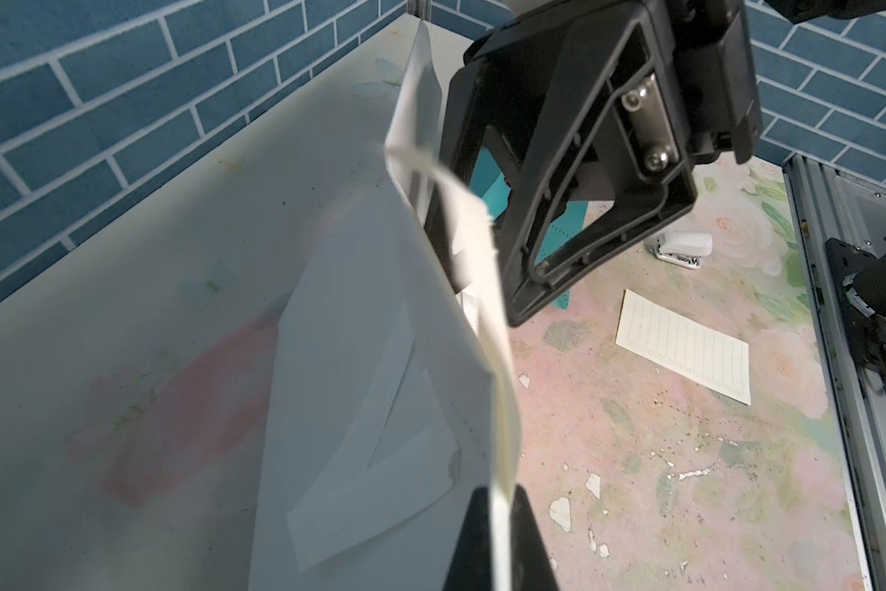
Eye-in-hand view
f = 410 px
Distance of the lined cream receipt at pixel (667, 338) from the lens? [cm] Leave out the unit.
42.0
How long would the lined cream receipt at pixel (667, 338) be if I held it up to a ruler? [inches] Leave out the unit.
5.5
